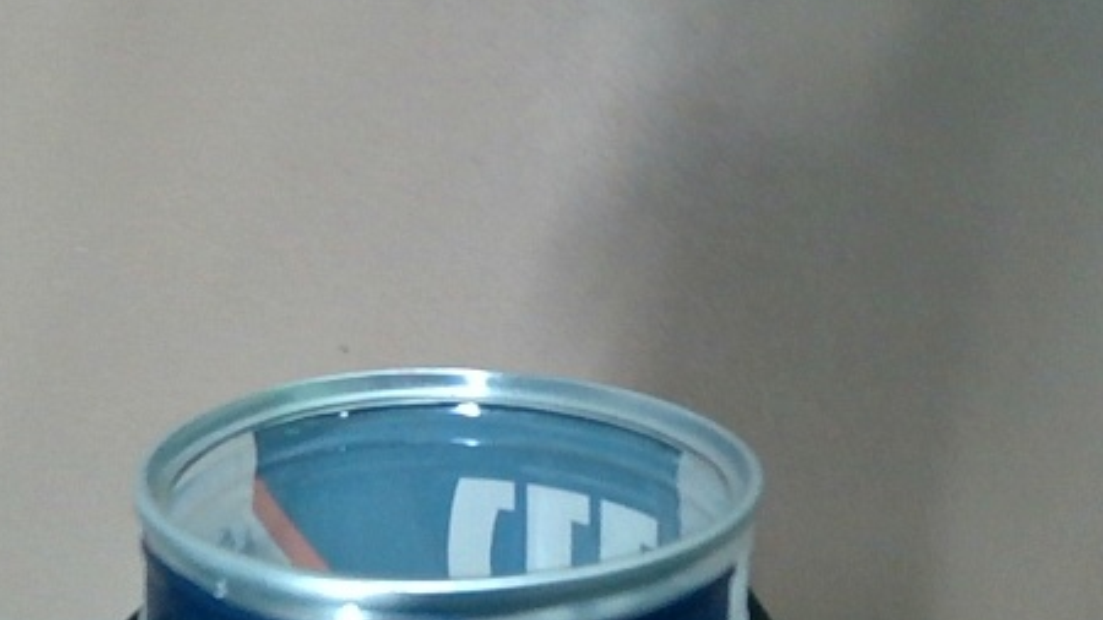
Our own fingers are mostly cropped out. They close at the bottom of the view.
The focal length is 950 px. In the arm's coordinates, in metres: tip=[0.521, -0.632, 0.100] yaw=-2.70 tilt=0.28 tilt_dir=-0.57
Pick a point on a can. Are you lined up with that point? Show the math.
Can: at (447, 596)
Spot straight below the gripper: (467, 604)
Gap right in the picture ≈ 0.017 m (measured parallel to the ground, though from here the point appears left of the landing spot)
Gap up in the picture ≈ 0.019 m
Picture right, in the arm's axes = (cos(yaw), sin(yaw)) = (cos(-2.70), sin(-2.70)) = (-0.904, -0.427)
Picture up, in the arm's axes = (-sin(yaw), cos(yaw)) = (0.427, -0.904)
Move = gap right × picture right + gap up × picture up = 0.017 × (-0.904, -0.427) + 0.019 × (0.427, -0.904) = (-0.007, -0.024) m
Target = tip + move = (0.521, -0.632) + (-0.007, -0.024) = (0.514, -0.656) m
Distance to move = √((-0.007)² + (-0.024)²) = 0.025 m
Lined up (within 0.02 m)? 0.025 ≥ 0.02, so no
